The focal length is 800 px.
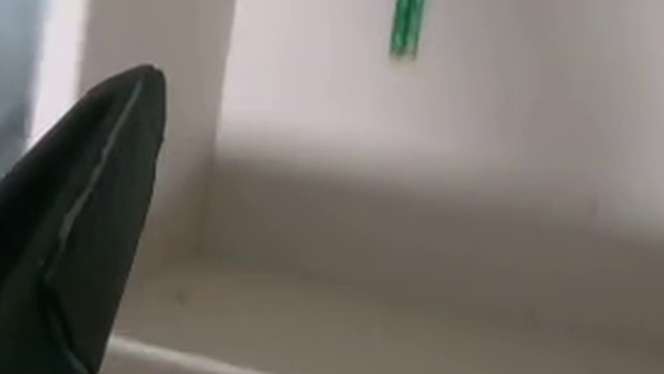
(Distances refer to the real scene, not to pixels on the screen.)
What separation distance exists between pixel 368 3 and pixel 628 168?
165 millimetres

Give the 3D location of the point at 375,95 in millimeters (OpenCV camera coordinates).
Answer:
(25, -50, 435)

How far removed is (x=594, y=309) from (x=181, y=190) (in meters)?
0.223

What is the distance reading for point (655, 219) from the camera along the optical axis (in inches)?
15.80

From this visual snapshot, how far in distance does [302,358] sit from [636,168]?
0.200 m

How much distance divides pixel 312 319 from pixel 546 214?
0.135 m

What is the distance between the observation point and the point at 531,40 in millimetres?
414

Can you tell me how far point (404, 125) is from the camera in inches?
17.02

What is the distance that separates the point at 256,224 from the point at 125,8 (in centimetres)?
15.4

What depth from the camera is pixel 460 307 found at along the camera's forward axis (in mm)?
433

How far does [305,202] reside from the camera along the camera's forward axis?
0.445 m

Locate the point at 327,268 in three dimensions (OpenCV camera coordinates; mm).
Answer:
(-2, 44, 446)

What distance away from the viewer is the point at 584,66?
0.408m

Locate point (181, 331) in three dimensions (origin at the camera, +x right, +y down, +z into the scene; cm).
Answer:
(-6.0, 5.8, 33.7)

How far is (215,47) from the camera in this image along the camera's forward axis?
1.406 ft

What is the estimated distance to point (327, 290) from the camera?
428 mm

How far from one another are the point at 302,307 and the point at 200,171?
98 mm

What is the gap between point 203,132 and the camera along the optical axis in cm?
43.4
